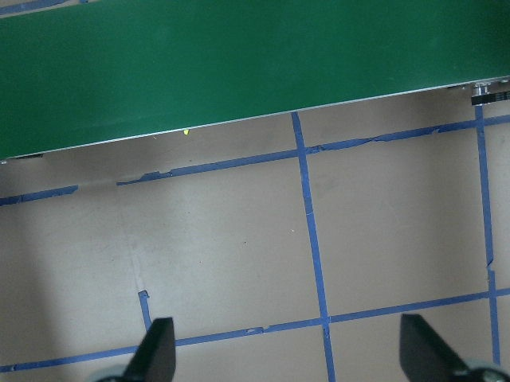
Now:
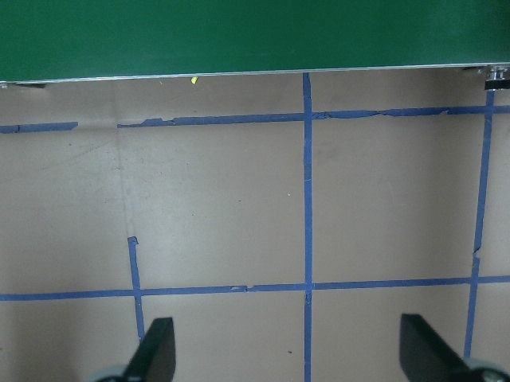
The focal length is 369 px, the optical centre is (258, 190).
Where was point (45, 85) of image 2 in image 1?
[44, 155]
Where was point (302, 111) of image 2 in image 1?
[295, 147]
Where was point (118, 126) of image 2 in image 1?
[117, 184]
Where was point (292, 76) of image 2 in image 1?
[281, 116]
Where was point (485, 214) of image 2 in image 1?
[493, 226]
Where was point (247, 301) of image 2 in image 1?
[265, 342]
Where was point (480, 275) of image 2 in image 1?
[497, 288]
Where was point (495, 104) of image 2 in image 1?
[484, 117]
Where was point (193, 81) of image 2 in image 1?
[185, 133]
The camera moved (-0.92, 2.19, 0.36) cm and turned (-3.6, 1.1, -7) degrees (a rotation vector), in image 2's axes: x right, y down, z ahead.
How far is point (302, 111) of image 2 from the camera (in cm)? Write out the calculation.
Same point in image 1: (295, 147)
Lens distortion: small
Without the rotation = (295, 147) rotated by (3.6, -1.1, 7) degrees = (295, 128)
Parallax in y = 128 − 111 = 17 px
Pixels from centre = 128 − 190 = -62 px
Depth = (focal length × move down − pixels from centre × move ahead) ÷ parallax = (369 × 2.19 − (-62) × 0.36) ÷ 17 = (808.11 − (-22.32)) ÷ 17 = 830.43 ÷ 17 = 48.8 cm
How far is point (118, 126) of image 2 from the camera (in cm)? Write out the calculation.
Same point in image 1: (117, 184)
Lens distortion: small
Without the rotation = (117, 184) rotated by (3.6, -1.1, 7) degrees = (111, 143)
Parallax in y = 143 − 126 = 17 px
Pixels from centre = 143 − 190 = -47 px
Depth = (focal length × move down − pixels from centre × move ahead) ÷ parallax = (369 × 2.19 − (-47) × 0.36) ÷ 17 = (808.11 − (-16.92)) ÷ 17 = 825.03 ÷ 17 = 48.5 cm
